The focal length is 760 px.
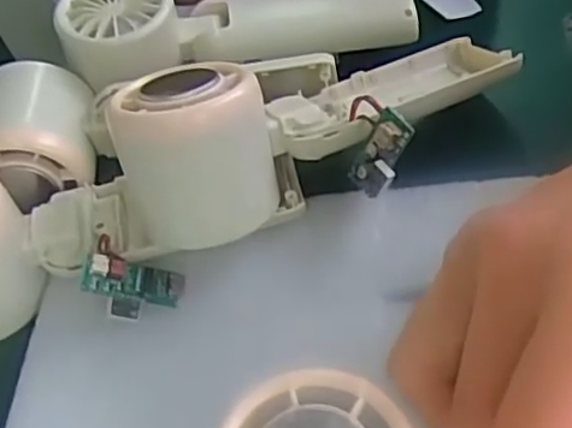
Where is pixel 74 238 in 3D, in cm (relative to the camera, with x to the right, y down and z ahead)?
(-8.3, 1.0, 30.2)

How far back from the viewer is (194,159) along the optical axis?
10.55 inches

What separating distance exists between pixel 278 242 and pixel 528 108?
0.136 m

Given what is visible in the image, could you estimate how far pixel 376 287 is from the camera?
282 millimetres

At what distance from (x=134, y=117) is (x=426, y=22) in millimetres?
182

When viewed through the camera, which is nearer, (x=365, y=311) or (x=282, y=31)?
(x=365, y=311)

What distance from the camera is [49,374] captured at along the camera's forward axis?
28.9 centimetres

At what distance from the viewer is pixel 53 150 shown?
0.316 metres

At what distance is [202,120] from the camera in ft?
0.862

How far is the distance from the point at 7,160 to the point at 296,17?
0.483 feet

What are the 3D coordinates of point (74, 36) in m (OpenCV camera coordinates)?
(-0.094, -0.079, 0.341)

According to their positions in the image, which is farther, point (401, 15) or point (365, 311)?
point (401, 15)

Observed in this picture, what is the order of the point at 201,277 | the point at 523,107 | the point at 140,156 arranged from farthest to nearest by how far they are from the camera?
the point at 523,107 → the point at 201,277 → the point at 140,156

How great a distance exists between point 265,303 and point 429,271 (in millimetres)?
63

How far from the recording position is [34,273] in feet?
1.017

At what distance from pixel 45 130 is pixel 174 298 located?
0.092 m

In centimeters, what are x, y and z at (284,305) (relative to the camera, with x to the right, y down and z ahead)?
(0.0, 3.4, 28.5)

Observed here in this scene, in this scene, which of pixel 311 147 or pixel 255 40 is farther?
pixel 255 40

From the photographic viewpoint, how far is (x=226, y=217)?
0.279m

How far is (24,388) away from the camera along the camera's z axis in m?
0.287

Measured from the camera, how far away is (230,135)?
10.53 inches

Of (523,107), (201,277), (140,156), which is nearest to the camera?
(140,156)

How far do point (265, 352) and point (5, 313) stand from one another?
4.31 inches
